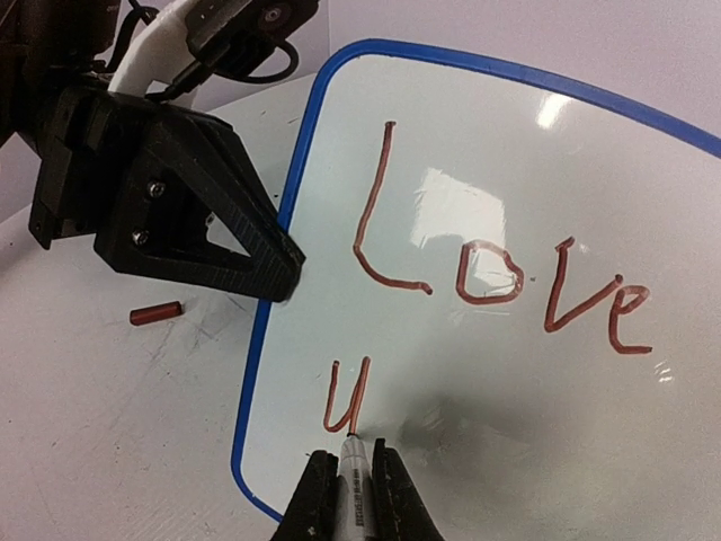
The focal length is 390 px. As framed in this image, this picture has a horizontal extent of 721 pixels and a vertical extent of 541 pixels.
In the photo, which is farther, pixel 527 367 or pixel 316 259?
pixel 316 259

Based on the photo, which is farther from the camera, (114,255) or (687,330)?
(114,255)

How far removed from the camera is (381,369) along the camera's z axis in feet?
0.42

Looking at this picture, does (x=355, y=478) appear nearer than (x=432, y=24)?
Yes

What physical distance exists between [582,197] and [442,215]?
42 mm

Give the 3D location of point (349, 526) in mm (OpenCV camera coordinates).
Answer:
(0, 48, 63)

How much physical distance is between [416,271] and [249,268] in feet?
0.20

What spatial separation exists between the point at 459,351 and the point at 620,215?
0.06 metres

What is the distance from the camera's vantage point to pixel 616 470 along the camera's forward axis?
0.10 m

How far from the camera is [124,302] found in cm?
29.3

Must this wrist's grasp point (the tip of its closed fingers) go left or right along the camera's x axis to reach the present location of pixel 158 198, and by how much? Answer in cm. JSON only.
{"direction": "left", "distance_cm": 7.5}

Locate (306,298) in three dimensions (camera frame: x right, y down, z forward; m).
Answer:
(-0.016, 0.010, 0.136)

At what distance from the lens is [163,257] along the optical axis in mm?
139

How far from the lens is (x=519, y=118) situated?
9.8 centimetres

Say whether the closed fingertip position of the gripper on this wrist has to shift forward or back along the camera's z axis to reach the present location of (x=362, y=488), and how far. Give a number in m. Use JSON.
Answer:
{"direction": "back", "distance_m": 0.017}

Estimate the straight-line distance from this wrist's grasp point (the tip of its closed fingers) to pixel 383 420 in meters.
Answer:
0.04

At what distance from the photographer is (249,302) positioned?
0.970 feet

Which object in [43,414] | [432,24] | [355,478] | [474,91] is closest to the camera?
[355,478]

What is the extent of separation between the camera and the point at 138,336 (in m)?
0.27

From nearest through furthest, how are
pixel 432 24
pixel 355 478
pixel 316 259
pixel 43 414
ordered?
pixel 355 478 < pixel 316 259 < pixel 43 414 < pixel 432 24

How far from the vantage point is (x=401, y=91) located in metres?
0.11

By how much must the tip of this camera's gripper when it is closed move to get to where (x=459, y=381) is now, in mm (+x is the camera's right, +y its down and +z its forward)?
(31, -16, 22)

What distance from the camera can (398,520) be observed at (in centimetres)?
6.1

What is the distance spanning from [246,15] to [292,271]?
3.81 inches

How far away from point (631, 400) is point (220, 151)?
17.2cm

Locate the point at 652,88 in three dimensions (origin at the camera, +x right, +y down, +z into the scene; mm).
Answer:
(393, -238, 362)

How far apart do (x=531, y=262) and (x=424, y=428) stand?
0.215 feet
